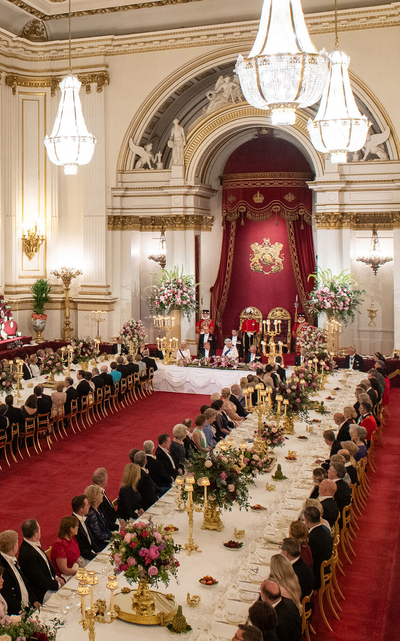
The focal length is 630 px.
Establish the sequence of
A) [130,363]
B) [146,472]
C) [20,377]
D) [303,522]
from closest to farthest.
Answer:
[303,522], [146,472], [20,377], [130,363]

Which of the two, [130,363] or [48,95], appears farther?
[48,95]

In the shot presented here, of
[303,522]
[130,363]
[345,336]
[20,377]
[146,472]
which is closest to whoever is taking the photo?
[303,522]

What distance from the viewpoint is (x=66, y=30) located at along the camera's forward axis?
20.8m

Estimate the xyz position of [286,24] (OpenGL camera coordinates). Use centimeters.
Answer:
(88, 300, -644)

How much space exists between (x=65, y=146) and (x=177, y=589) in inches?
329

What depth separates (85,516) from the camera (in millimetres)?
6746

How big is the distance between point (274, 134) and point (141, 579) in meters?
18.2

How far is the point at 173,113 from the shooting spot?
69.6ft

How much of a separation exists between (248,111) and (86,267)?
7106 mm

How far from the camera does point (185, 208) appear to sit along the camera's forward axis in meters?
20.1

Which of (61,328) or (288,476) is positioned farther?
(61,328)

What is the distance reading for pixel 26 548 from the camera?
232 inches

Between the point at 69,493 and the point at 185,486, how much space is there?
13.0ft

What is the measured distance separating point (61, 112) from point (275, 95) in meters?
6.12

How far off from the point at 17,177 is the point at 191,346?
25.8ft

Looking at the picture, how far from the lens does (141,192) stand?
811 inches

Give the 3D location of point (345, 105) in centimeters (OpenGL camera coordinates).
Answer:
(200, 294, -868)

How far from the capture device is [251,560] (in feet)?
19.7

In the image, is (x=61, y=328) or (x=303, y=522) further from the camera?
(x=61, y=328)

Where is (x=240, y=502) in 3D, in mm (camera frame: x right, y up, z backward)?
(420, -1905, -6625)

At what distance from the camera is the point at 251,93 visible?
259 inches

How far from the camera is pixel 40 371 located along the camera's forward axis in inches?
587
